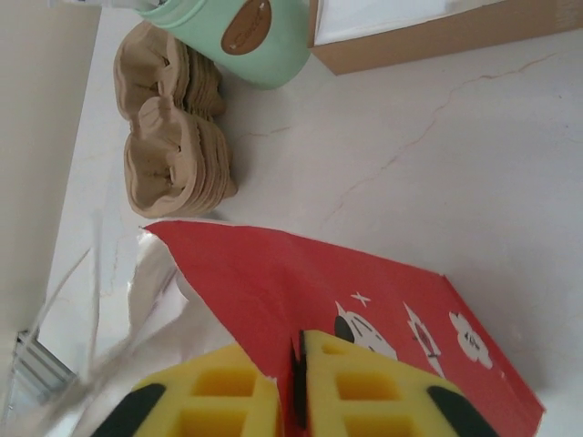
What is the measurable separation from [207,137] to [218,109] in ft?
0.260

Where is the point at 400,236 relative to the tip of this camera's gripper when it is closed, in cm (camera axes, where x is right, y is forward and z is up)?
(9.5, 21.8, 1.8)

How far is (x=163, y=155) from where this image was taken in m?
0.407

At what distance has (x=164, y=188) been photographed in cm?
40.3

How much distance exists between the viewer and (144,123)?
0.379m

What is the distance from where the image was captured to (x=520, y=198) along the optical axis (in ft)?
0.871

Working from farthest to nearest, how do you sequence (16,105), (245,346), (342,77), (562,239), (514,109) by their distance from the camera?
(16,105)
(342,77)
(514,109)
(562,239)
(245,346)

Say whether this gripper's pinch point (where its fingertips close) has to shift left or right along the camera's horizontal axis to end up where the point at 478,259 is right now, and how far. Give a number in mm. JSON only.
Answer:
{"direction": "right", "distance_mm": 146}

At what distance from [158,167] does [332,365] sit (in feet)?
1.242

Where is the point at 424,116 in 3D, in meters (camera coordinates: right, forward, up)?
(0.118, 0.310, 0.088)

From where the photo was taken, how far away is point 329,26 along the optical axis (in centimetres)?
31.4

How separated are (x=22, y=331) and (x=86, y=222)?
1.006 feet

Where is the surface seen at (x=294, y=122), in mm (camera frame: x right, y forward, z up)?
(5, 385, 103)

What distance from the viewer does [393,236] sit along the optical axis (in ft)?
1.036

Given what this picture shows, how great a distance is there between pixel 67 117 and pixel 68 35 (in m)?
0.155

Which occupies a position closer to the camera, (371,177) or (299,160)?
(371,177)

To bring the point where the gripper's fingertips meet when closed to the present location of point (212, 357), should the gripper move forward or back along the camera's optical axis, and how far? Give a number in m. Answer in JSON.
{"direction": "back", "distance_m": 0.020}

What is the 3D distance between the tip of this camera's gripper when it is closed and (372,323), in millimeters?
37

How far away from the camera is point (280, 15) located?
0.329 metres

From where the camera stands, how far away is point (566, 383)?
0.241m

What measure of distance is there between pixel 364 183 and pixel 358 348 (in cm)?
27.0

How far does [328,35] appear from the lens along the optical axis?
0.312m

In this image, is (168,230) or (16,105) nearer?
(168,230)

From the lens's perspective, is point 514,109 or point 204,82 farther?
point 204,82

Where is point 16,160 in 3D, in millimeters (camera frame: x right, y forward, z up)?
(-502, 651, 106)

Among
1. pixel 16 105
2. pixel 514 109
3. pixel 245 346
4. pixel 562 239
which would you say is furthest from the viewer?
pixel 16 105

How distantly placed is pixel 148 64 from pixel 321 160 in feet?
0.780
